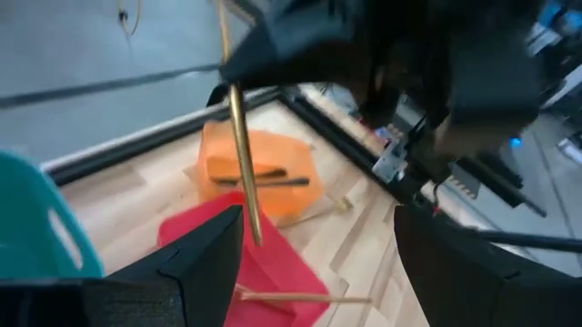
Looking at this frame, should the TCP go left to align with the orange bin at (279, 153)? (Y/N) Y.
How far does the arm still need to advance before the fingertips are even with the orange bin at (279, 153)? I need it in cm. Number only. 41.5
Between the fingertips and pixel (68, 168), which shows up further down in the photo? The fingertips.
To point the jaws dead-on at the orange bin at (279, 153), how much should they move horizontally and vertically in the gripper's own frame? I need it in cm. left 3.7, then down 10.5
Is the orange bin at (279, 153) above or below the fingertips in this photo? Above.
